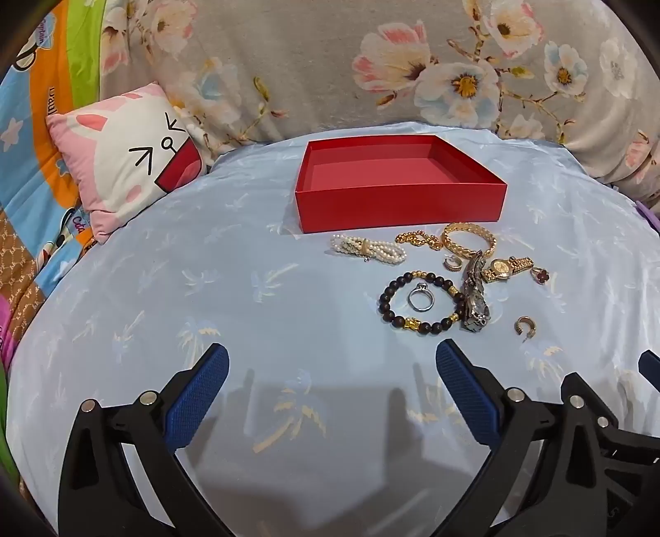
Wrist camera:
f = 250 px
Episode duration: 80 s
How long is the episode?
80 seconds

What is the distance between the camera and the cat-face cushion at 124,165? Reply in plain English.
I'd estimate 35.6 cm.

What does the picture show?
Black gripper jaws reach over a pale blue sheet where assorted jewelry lies in front of an open red box, with a pink and white cushion off to the left.

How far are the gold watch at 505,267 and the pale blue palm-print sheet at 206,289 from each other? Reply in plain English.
Roughly 27.6 cm.

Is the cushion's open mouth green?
No, it's red.

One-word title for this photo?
Jewelry

